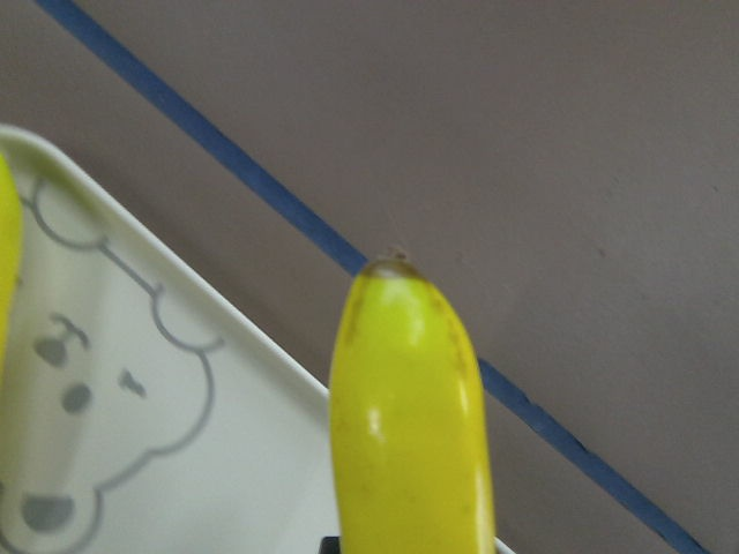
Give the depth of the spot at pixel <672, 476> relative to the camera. 9.8in.
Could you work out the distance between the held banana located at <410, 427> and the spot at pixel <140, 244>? 5.2in.
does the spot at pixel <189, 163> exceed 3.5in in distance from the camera Yes.
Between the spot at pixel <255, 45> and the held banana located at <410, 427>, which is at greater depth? The spot at pixel <255, 45>.
